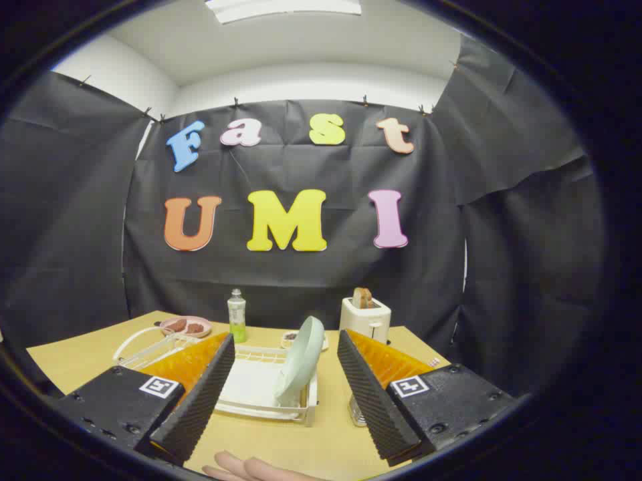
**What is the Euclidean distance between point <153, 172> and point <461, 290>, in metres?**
1.844m

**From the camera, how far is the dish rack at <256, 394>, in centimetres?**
32.2cm

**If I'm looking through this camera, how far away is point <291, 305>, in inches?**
36.1in

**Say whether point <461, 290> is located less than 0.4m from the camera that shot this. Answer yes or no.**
no

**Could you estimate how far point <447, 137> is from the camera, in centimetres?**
95.8cm

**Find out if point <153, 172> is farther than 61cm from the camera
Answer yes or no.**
yes

